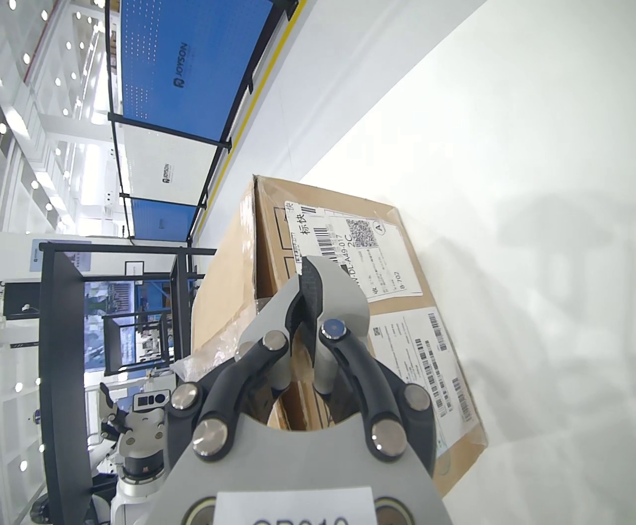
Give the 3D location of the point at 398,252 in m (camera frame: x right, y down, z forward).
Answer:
(0.079, -0.007, 0.214)

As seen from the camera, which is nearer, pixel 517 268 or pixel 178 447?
pixel 178 447

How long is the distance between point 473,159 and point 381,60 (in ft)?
3.689

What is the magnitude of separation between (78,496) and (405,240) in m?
1.031

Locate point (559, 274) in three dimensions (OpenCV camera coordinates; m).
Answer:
(0.169, 0.008, 0.150)

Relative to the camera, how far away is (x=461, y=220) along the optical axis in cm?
20.2

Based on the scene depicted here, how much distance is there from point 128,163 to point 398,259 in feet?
10.078

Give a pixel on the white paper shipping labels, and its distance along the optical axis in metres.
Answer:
[382,259], 0.197 metres

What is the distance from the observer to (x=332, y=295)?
9.3 cm

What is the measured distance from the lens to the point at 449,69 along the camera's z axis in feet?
0.665

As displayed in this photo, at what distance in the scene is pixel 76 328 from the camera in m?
0.758

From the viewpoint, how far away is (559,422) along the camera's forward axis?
5.87 inches

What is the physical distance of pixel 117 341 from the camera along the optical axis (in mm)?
1508

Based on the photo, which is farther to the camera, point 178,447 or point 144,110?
point 144,110

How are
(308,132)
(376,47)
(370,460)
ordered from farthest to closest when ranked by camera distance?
(308,132) → (376,47) → (370,460)

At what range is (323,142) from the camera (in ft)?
4.236

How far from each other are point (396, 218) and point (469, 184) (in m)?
0.069

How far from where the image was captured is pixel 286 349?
0.079m
